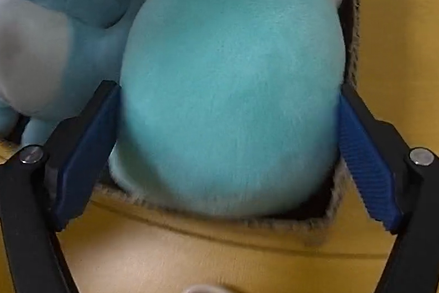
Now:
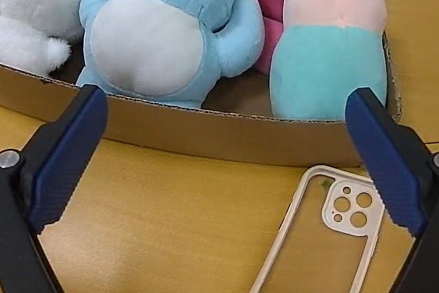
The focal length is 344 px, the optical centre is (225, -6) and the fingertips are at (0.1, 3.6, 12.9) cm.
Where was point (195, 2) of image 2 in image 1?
out of view
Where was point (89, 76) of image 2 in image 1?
out of view
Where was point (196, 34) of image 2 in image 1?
[60, 34]
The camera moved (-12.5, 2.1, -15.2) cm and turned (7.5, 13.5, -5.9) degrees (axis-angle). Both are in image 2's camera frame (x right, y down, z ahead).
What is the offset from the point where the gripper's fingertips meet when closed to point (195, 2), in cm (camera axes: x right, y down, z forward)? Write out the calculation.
Match in image 1: out of view, so can't triangulate
Depth ≈ 29.1 cm
Right of the camera = (x - centre x) * depth / focal length = (195 - 225) * 29.1 / 344 = -2.5 cm
Down from the camera = (y - centre y) * depth / focal length = (2 - (-6)) * 29.1 / 344 = 0.7 cm
Offset = (right, down, depth) - fingertips = (-2.5, 0.7, 29.1) - (0.1, 3.6, 12.9) = (-2.6, -2.9, 16.2) cm
If I closed now, would that point be between the fingertips? no
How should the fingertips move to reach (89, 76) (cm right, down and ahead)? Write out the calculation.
Match in image 1: out of view, so can't triangulate
Depth ≈ 29.1 cm
Right of the camera ≈ -12.5 cm
Down from the camera ≈ 7.5 cm
Offset = (right, down, depth) - fingertips = (-12.5, 7.5, 29.1) - (0.1, 3.6, 12.9) = (-12.6, 3.9, 16.2) cm
If I closed now, would that point be between the fingertips? no
